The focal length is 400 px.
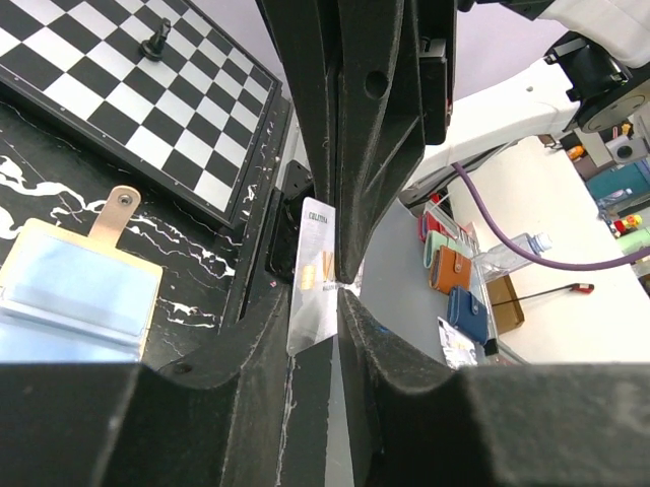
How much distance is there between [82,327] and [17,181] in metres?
0.124

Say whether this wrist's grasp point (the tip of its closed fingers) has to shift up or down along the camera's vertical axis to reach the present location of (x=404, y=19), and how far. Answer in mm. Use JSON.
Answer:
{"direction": "up", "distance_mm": 98}

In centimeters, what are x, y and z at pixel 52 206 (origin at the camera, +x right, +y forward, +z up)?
(-20.6, 30.5, 3.1)

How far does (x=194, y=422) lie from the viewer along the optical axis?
4.9cm

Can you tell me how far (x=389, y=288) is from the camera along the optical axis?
598mm

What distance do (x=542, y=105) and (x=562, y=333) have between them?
7.209 feet

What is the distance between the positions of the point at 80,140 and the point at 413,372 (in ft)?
1.185

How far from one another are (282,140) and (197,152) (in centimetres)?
19.9

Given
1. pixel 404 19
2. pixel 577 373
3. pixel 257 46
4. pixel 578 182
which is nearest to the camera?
pixel 577 373

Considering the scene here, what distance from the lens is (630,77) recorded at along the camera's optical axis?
13.97 inches

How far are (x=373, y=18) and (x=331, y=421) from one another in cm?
37.3

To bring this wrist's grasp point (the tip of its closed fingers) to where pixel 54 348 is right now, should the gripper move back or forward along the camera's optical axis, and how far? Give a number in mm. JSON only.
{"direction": "forward", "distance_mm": 109}

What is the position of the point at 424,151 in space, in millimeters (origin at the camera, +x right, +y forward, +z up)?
(52, 192, 46)

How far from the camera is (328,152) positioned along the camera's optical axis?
15.5 cm

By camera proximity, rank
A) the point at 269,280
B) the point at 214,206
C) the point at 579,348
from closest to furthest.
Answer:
the point at 214,206 < the point at 269,280 < the point at 579,348

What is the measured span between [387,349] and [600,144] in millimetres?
831

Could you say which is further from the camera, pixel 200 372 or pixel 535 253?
pixel 535 253

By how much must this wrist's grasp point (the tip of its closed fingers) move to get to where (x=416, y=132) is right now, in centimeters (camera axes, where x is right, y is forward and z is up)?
(4.8, 3.5, 7.1)

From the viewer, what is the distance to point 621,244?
2.227 m

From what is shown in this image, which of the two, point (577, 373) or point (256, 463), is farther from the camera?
point (256, 463)

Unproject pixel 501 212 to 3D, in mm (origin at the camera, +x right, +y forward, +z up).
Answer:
(1290, 2781, 240)

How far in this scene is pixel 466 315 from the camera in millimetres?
703

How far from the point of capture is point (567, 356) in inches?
82.72

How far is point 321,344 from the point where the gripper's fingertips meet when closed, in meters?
0.308

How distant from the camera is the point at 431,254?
2.380ft

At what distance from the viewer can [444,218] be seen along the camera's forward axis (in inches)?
34.11

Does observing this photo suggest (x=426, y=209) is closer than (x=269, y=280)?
No
